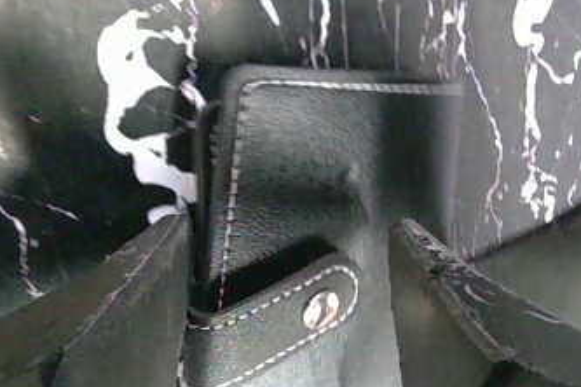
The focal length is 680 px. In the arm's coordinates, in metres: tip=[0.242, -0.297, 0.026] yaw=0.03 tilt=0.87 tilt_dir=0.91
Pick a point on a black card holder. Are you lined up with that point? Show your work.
Black card holder: at (325, 157)
Spot straight below the gripper: (282, 232)
Offset right in the image ≈ 0.010 m
Offset up in the image ≈ 0.016 m
Image right, in the arm's axes = (cos(yaw), sin(yaw)) = (cos(0.03), sin(0.03)) = (1.000, 0.030)
Image up, in the arm's axes = (-sin(yaw), cos(yaw)) = (-0.030, 1.000)
Move = offset right × image right + offset up × image up = 0.010 × (1.000, 0.030) + 0.016 × (-0.030, 1.000) = (0.010, 0.016) m
Goal = tip + move = (0.242, -0.297) + (0.010, 0.016) = (0.252, -0.281) m
Length of the move = √(0.010² + 0.016²) = 0.019 m
Lined up (within 0.02 m)? 0.019 < 0.02, so yes
